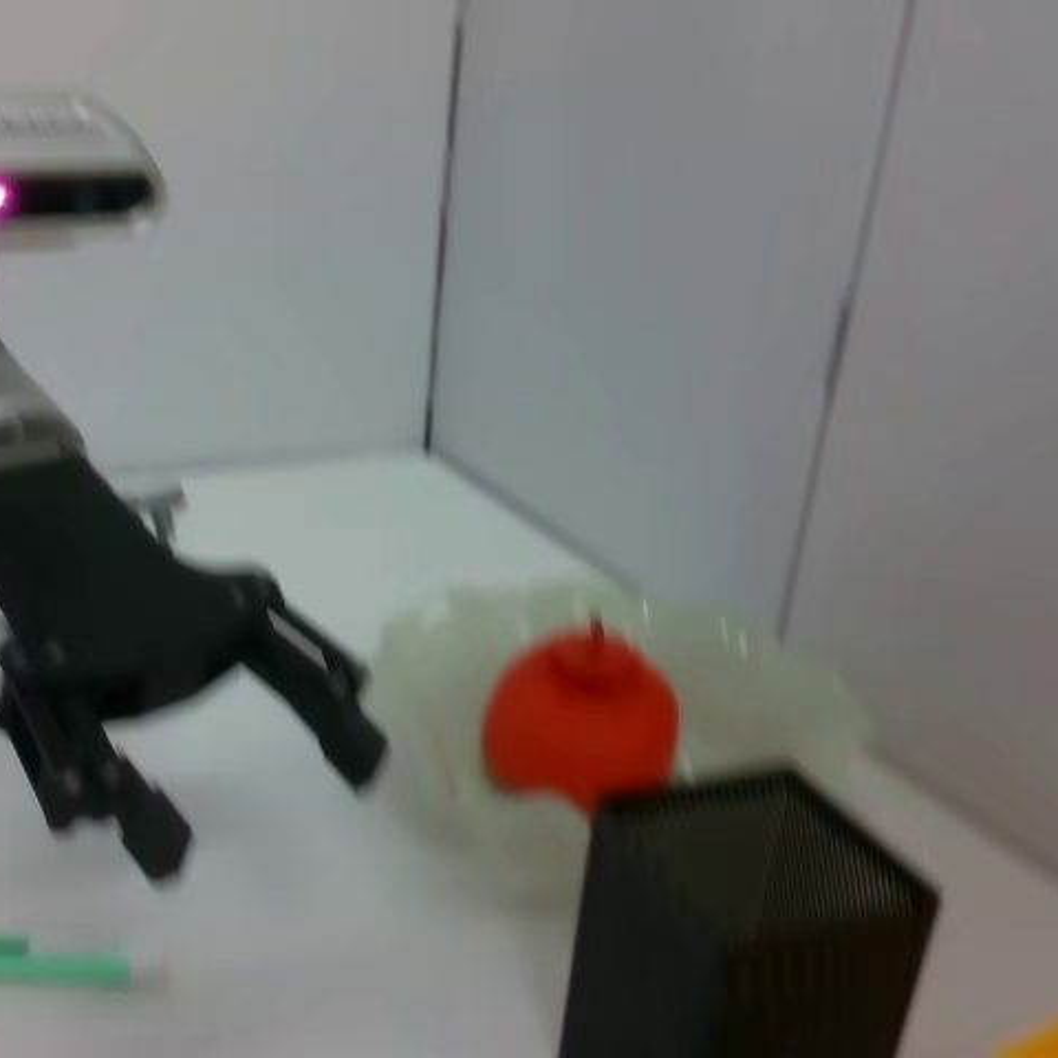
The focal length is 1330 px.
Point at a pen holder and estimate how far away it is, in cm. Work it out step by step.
Location: (699, 931)
Endpoints: (580, 914), (935, 914)
Size in the image = 935 - 580 = 355 px
Real size ≈ 10.1 cm
Distance = focal length × real size / size in the image = 1330 × 10.1 / 355 = 37.8 cm
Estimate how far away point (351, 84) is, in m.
0.901
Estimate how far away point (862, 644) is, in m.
0.647
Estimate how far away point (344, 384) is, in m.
0.987
